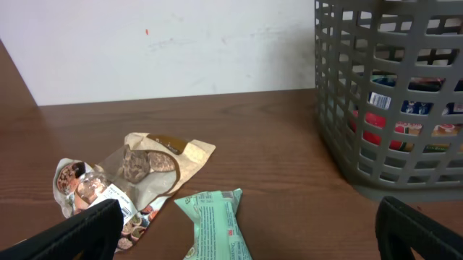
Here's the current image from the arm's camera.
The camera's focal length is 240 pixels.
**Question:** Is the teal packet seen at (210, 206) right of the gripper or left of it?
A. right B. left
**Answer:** B. left

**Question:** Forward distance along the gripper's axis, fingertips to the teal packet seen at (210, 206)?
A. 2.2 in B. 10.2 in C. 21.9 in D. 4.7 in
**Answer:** D. 4.7 in

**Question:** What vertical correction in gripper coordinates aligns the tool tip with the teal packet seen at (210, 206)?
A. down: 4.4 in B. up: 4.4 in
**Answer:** A. down: 4.4 in

